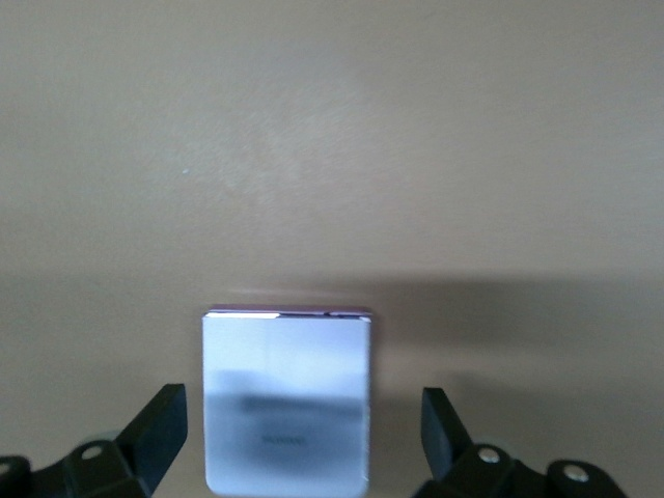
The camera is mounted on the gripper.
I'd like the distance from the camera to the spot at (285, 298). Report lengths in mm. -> 194 mm
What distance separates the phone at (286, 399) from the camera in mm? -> 182 mm
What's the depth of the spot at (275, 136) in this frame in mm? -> 191 mm
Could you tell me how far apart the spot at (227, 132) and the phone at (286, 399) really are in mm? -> 129 mm
